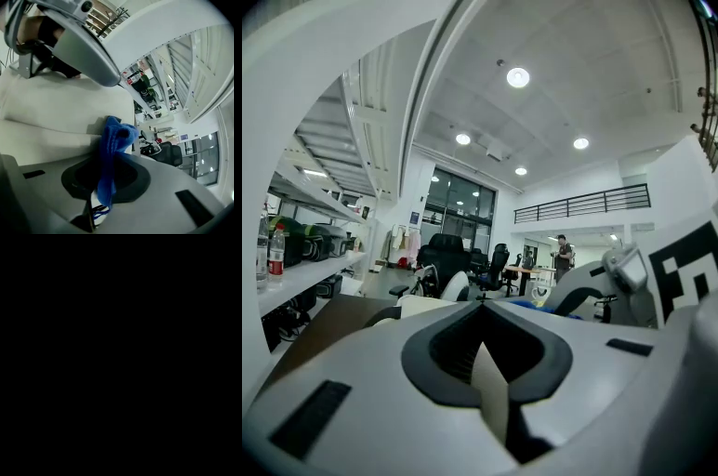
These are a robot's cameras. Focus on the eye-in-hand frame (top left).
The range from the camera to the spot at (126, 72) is 61.2 cm.
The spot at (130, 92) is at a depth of 88.5 cm.
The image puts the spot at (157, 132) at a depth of 457.3 cm.
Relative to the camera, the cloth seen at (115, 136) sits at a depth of 9.3 cm.
